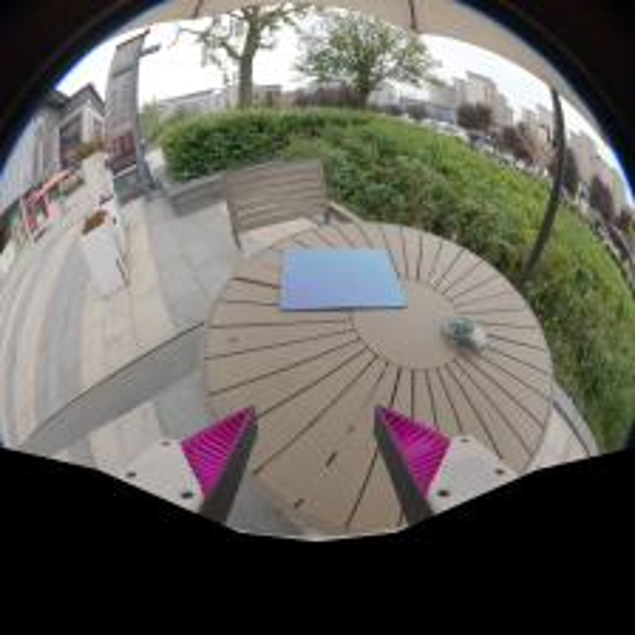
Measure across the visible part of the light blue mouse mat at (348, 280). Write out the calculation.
Actual size ≈ 26.5 cm
Edges: (282, 280), (398, 280)
Size in pixels = 398 - 282 = 116 px
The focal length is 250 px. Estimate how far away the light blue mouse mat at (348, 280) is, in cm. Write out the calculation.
Depth = focal length × actual size / size in pixels = 250 × 26.5 / 116 = 57.1 cm
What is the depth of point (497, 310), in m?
0.499
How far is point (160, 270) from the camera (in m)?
1.813
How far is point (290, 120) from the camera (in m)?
2.762
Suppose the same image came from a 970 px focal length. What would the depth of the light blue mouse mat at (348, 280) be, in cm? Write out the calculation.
Depth = focal length × actual size / size in pixels = 970 × 26.5 / 116 = 221.6 cm
